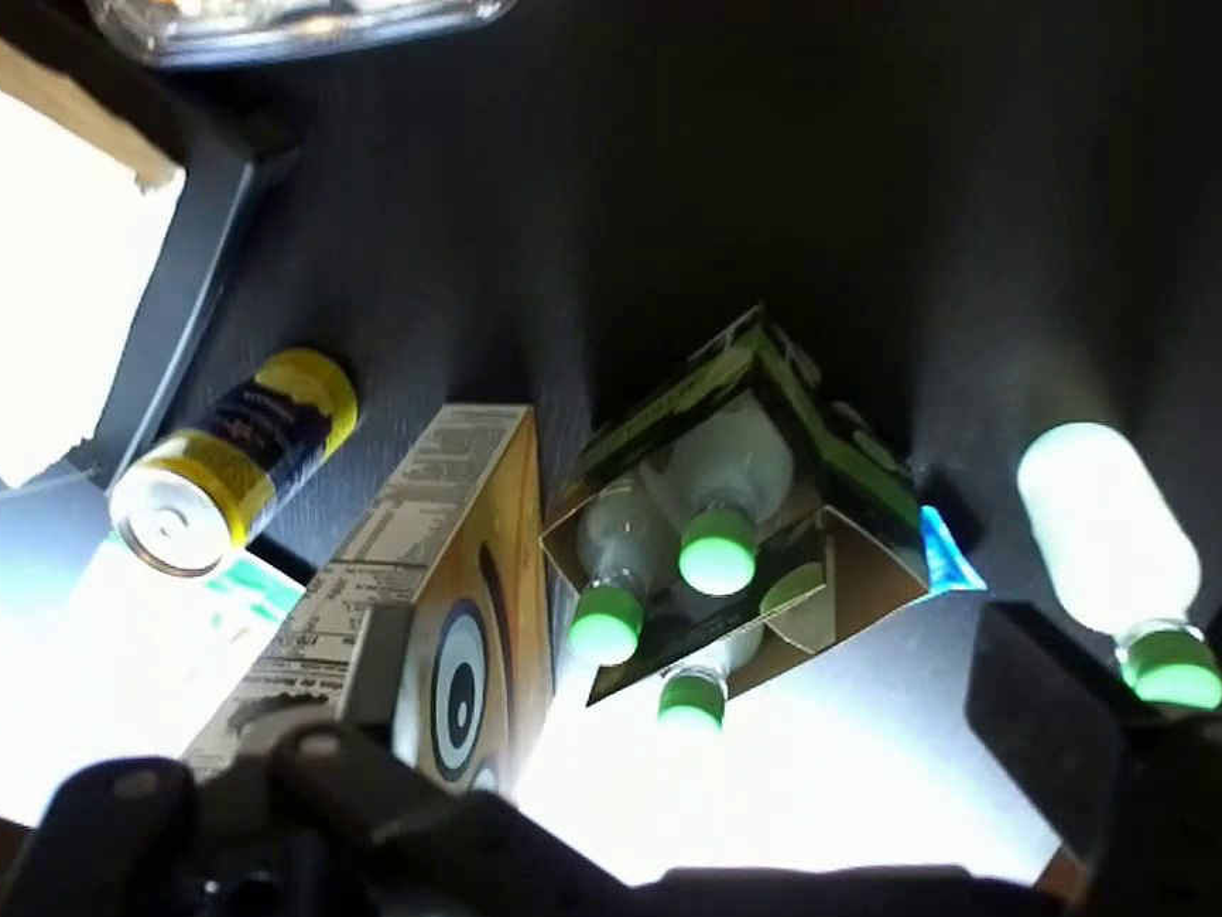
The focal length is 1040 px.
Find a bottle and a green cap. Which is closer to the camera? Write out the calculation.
Bottle: pixel (1116, 548), depth ≈ 38.3 cm
Green cap: pixel (721, 531), depth ≈ 34.8 cm
Comparison: 34.8 < 38.3
Closer to the camera: green cap
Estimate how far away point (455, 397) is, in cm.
52.9
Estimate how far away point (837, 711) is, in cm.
56.3
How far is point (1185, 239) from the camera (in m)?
0.41
